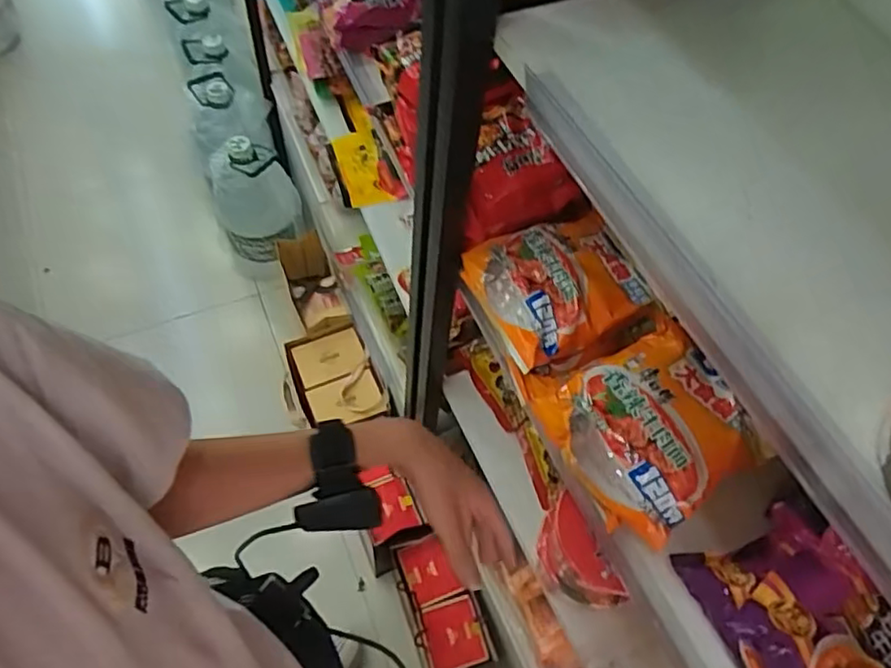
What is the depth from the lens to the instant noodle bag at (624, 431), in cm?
59.0
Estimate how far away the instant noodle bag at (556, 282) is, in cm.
66.2
